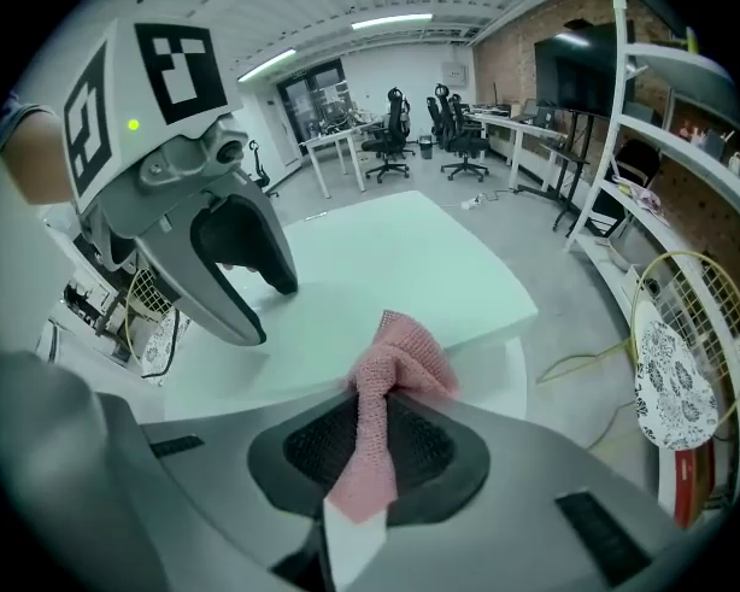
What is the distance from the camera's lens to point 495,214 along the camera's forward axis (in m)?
1.360

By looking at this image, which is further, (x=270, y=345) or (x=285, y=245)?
(x=285, y=245)

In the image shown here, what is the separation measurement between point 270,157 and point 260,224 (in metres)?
4.767

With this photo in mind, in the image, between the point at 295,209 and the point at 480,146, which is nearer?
the point at 480,146

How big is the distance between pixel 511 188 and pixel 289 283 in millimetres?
2551

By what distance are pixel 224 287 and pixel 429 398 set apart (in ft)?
0.422

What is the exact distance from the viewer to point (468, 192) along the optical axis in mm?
1681

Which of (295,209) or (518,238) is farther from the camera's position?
(295,209)

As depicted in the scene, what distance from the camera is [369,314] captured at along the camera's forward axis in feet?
0.408

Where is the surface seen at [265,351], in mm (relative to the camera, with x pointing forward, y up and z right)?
(123, -41, -78)

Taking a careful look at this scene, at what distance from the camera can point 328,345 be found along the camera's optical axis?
115 millimetres

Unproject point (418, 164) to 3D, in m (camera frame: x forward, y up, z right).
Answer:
(2.541, 2.136, 0.779)

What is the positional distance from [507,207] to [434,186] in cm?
87.4

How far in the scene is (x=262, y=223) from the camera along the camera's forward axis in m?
0.126

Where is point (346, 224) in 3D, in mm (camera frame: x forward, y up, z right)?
(219, 89, -30)

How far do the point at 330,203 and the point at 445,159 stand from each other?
2134 millimetres

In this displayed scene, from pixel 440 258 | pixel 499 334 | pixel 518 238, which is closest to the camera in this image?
pixel 499 334

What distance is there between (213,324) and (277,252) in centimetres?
8.1

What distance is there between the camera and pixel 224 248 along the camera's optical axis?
13.3 cm

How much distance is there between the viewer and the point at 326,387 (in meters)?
0.100

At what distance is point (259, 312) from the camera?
0.490 feet

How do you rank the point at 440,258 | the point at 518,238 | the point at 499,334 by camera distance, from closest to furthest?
the point at 499,334 → the point at 440,258 → the point at 518,238

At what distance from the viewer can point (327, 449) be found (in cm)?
7.0
